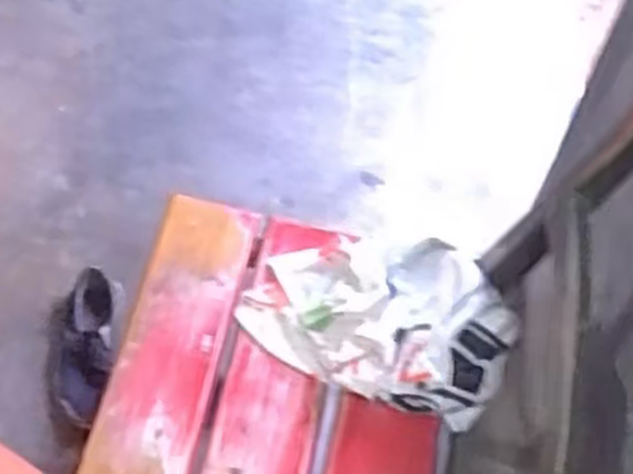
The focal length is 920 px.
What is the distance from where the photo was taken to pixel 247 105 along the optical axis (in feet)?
5.711

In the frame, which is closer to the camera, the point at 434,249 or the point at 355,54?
the point at 434,249

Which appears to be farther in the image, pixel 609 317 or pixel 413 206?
pixel 413 206

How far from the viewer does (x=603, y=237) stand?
1.132m

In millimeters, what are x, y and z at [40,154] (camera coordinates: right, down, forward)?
(-518, -155, 1685)

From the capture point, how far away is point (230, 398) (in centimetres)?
101.2

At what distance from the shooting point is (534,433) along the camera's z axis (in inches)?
53.09

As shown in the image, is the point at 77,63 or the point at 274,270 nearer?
the point at 274,270

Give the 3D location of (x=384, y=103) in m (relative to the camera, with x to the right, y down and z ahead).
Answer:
(0.121, -0.242, 1.682)

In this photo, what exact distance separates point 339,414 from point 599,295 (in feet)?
1.181

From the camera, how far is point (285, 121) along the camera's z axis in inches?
67.47

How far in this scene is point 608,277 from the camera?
1.124 meters

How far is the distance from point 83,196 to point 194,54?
14.55 inches

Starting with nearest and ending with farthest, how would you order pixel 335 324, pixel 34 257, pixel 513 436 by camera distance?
pixel 335 324, pixel 513 436, pixel 34 257

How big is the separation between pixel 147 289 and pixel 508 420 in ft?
1.924

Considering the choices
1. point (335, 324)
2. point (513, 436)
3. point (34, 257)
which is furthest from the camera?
point (34, 257)

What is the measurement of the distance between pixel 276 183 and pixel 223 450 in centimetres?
77.5

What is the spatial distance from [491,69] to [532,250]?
2.647 ft

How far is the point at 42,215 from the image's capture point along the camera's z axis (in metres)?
1.613

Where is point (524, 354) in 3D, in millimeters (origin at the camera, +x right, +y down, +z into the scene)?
(291, 167, 1339)

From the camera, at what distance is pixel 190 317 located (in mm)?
1060

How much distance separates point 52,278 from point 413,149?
0.672m

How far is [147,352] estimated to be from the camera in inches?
40.67
